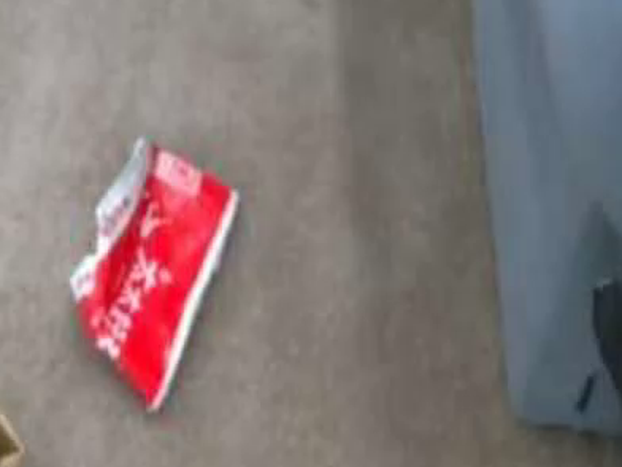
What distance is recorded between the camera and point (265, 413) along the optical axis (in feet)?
1.787

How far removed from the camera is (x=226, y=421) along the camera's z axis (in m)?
0.539

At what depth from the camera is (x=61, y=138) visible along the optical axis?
0.674 metres

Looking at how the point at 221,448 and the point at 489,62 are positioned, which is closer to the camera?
the point at 221,448

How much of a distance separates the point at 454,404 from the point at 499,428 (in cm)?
3.2

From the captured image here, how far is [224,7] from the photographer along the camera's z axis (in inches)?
30.90

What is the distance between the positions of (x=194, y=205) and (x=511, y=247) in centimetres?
23.9

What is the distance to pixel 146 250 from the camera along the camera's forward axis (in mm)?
578

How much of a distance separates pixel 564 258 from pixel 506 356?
0.423 ft

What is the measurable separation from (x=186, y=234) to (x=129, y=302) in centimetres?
6.8

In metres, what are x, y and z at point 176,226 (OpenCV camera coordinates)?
(-0.106, -0.004, 0.597)

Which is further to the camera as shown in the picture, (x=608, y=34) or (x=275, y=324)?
(x=275, y=324)

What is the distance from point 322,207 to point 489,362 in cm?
16.4

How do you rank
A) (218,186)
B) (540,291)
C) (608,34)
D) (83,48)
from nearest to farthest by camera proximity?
(608,34), (540,291), (218,186), (83,48)

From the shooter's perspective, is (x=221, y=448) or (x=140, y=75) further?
(x=140, y=75)

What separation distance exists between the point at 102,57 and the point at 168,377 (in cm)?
30.2

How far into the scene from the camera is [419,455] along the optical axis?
0.536 meters

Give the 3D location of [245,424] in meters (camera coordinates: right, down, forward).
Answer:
(-0.047, 0.101, 0.539)

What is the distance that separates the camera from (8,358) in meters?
0.553

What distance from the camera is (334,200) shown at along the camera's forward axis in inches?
25.76

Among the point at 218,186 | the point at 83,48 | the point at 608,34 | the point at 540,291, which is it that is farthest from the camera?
the point at 83,48

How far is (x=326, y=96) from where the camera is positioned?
2.368ft

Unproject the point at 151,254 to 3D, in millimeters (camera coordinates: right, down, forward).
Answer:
(-122, 12, 578)
